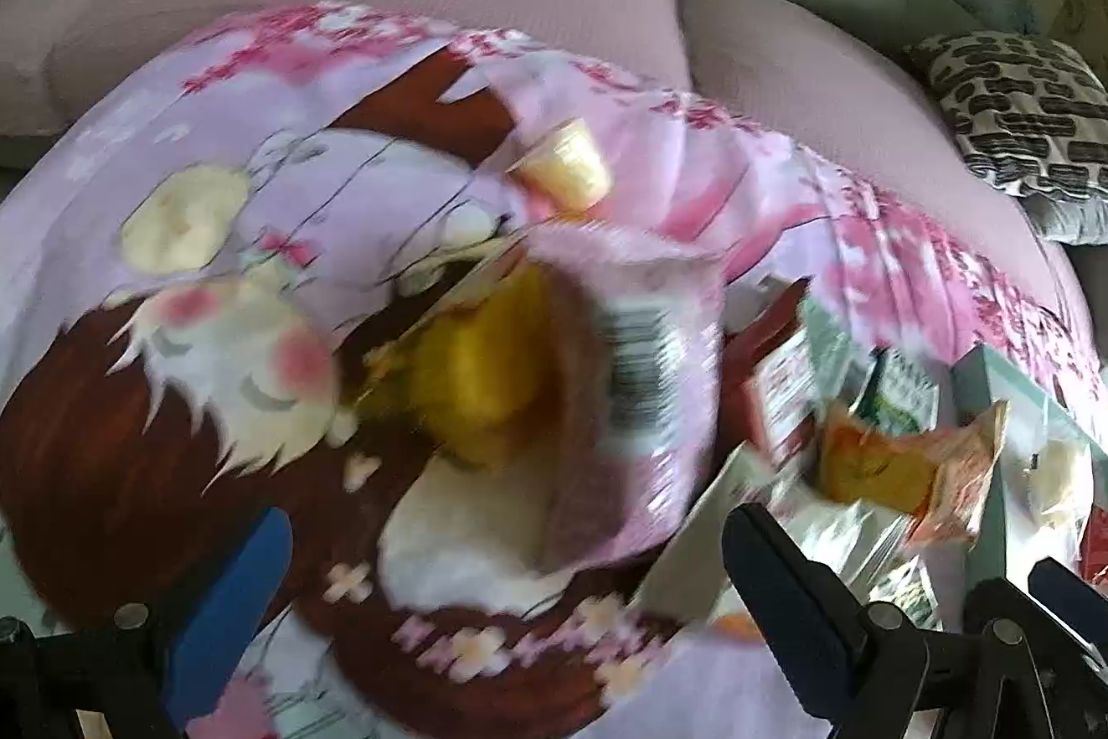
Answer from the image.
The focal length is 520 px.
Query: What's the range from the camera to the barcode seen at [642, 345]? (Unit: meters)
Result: 0.124 meters
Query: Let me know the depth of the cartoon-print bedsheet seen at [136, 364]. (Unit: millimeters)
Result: 153 millimeters
